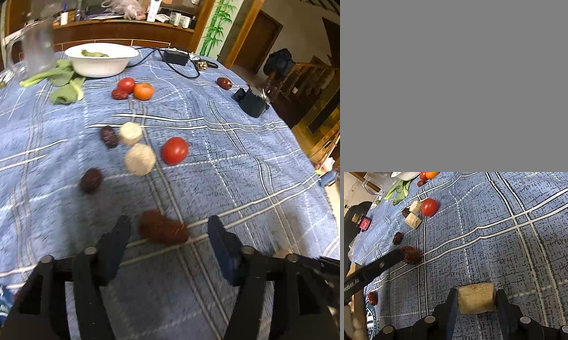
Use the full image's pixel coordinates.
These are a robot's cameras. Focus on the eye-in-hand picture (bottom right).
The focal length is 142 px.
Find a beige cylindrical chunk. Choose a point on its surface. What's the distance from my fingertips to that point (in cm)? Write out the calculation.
Where the fingertips would meet: at (476, 294), depth ≈ 12.9 cm
Beige cylindrical chunk: at (476, 299), depth ≈ 11.4 cm
Forward = object depth - fingertip depth = 11.4 - 12.9 = -1.5 cm
Right of the fingertips ≈ 0.0 cm
Down from the fingertips ≈ -0.1 cm
Distance = √(forward² + right² + down²) = √((-1.5)² + 0.0² + (-0.1)²) = 1.5 cm
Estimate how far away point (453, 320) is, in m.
0.084
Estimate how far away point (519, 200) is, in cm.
15.6
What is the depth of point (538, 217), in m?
0.141
